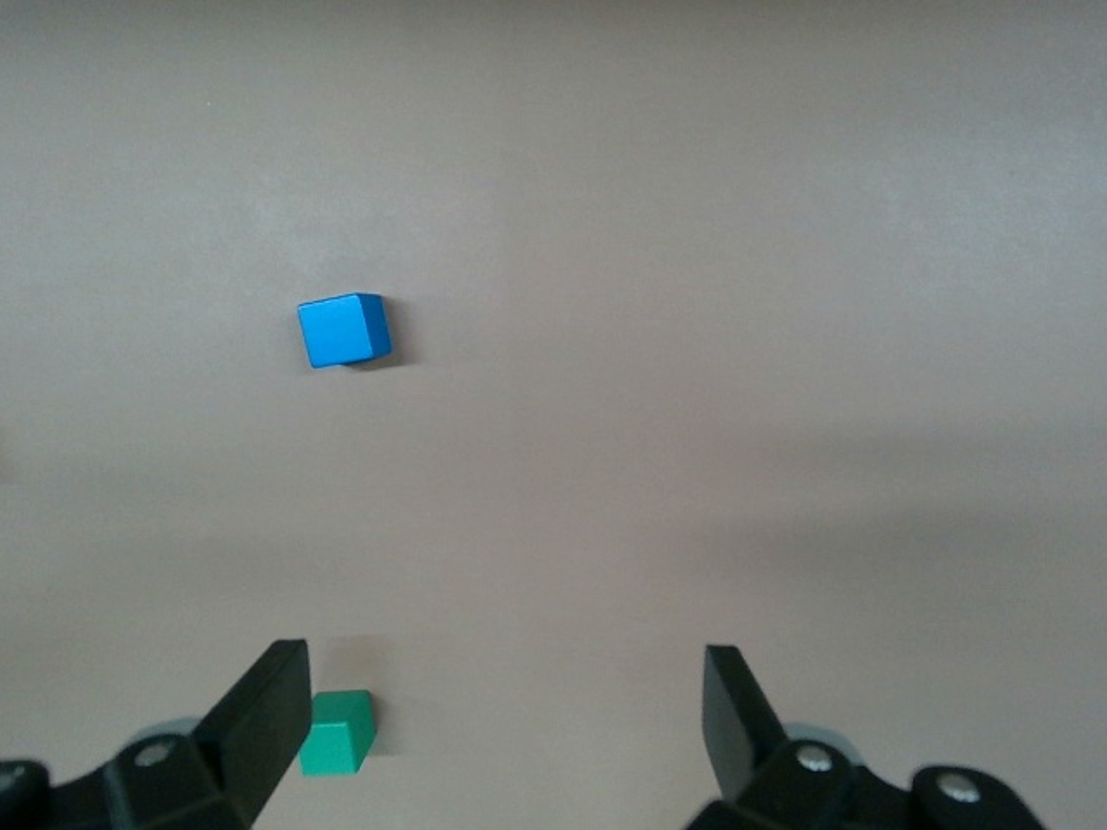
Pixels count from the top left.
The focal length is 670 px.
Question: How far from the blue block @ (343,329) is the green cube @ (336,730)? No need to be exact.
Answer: About 13 inches, straight-line.

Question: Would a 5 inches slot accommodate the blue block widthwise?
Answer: Yes

